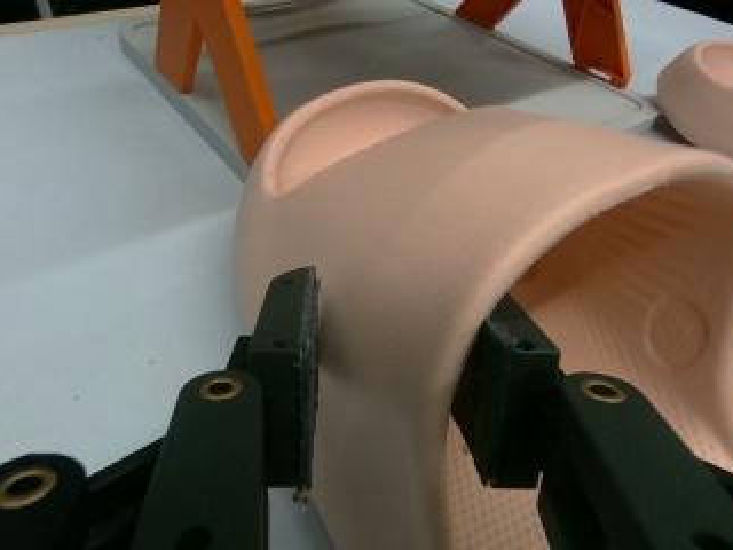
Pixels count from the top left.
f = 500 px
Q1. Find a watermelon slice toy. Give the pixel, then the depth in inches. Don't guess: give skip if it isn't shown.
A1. skip

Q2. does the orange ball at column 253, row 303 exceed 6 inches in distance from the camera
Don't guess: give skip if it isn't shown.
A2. skip

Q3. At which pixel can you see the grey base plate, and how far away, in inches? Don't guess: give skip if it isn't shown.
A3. column 402, row 51, 12.8 inches

